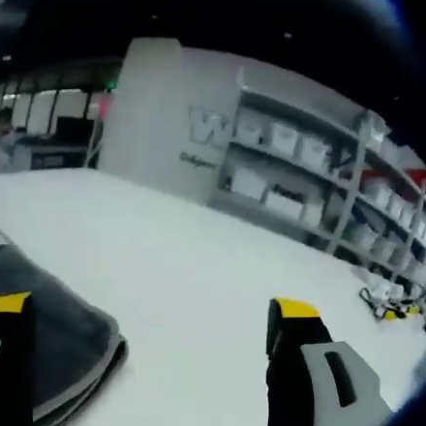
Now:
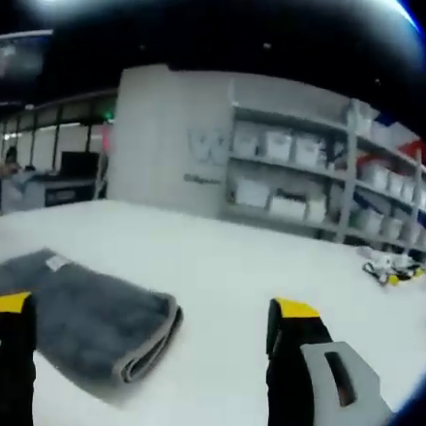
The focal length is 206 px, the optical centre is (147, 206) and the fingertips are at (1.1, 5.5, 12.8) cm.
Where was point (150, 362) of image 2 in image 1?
[67, 414]
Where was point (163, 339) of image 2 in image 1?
[90, 386]
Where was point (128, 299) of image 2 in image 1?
[53, 312]
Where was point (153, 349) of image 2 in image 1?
[73, 400]
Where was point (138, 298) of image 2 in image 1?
[66, 313]
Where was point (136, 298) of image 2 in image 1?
[64, 313]
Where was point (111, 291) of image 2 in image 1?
[38, 296]
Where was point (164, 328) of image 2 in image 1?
[94, 372]
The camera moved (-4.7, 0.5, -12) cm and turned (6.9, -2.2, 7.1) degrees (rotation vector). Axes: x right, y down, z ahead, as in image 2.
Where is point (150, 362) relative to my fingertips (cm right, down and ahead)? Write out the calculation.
In image 1: (67, 414)
Lens distortion: too large to triangulate
Depth by eye ≈ 19.1 cm
Right of the camera ≈ 0.4 cm
Down from the camera ≈ 18.4 cm
From the fingertips = (right, down, depth) - fingertips = (0.4, 18.4, 19.1) - (1.1, 5.5, 12.8) = (-0.7, 12.9, 6.3) cm
Is that point where the fingertips would close? no
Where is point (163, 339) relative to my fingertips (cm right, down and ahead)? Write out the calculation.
In image 1: (90, 386)
Lens distortion: too large to triangulate
Depth by eye ≈ 22.8 cm
Right of the camera ≈ 2.1 cm
Down from the camera ≈ 17.4 cm
From the fingertips = (right, down, depth) - fingertips = (2.1, 17.4, 22.8) - (1.1, 5.5, 12.8) = (1.0, 11.9, 10.0) cm
Is that point where the fingertips would close? no
